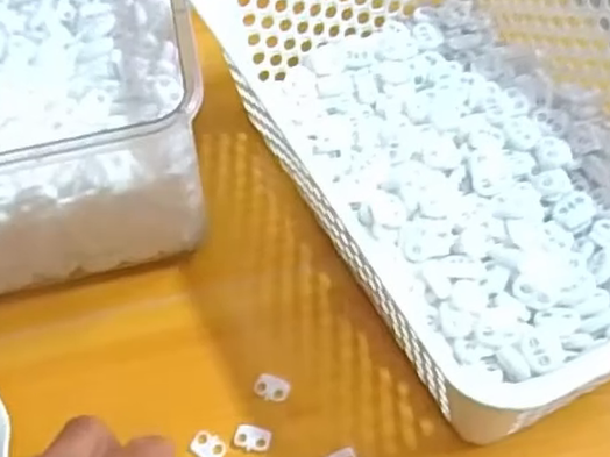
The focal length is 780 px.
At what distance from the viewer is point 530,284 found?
0.404 metres

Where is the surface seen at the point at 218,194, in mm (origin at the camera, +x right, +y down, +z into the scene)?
(-55, -21, 498)

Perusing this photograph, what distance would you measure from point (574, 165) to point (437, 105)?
0.295 ft

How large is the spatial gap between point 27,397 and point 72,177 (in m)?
0.119

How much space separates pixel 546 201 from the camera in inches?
17.30

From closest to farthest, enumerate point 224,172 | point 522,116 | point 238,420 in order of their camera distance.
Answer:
point 238,420
point 522,116
point 224,172

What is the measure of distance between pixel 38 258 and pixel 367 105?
0.217m

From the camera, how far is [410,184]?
1.436 feet

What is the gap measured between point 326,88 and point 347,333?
0.166 metres

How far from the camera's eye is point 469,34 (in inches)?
20.46

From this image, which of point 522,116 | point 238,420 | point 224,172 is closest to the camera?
point 238,420

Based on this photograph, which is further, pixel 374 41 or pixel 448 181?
pixel 374 41

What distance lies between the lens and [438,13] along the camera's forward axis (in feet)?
1.711

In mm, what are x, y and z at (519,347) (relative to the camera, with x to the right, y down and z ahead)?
(107, 59, 386)

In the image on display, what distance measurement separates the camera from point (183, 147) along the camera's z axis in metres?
0.395

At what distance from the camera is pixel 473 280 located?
419mm

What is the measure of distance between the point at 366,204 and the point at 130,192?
129 mm

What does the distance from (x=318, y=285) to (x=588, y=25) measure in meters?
0.214

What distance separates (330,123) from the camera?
0.491 metres

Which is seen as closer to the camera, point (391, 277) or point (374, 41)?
point (391, 277)

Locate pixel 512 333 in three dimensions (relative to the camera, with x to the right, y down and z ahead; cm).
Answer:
(10.4, 5.2, 38.9)

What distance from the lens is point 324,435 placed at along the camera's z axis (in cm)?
40.3

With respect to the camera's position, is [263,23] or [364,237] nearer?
[364,237]
